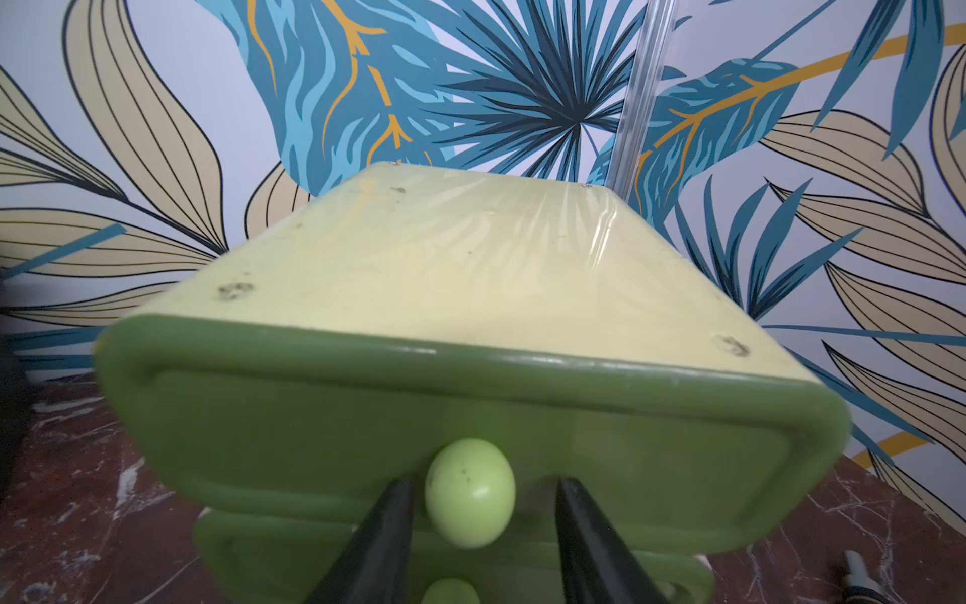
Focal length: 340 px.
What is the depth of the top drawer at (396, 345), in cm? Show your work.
Actual size ≈ 17.1 cm
Edges: (121, 321), (820, 384)
Size in the image = sqrt((820 - 121)^2 + (384 - 321)^2) = 702 px
Depth = focal length * actual size / size in the image = 340 * 17.1 / 702 = 8.3 cm
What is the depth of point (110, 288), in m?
0.352
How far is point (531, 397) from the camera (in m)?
0.083
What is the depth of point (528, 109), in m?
0.497
